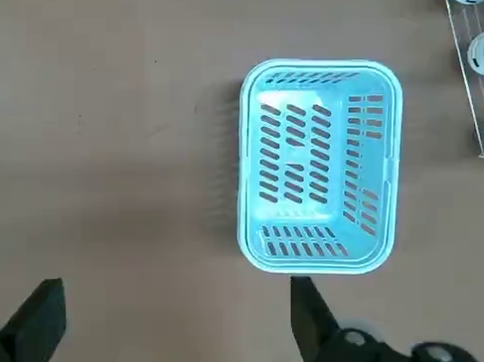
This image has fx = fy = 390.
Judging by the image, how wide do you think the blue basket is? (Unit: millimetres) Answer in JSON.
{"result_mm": 199}
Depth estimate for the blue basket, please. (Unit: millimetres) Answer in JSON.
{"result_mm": 628}
